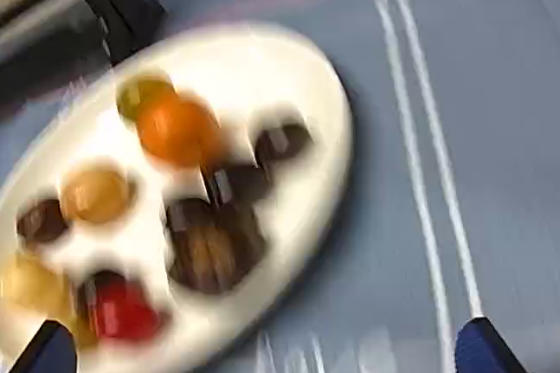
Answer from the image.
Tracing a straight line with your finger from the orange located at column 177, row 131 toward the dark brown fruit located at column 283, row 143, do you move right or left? Right
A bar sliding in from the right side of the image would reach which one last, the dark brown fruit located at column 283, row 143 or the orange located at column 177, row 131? The orange
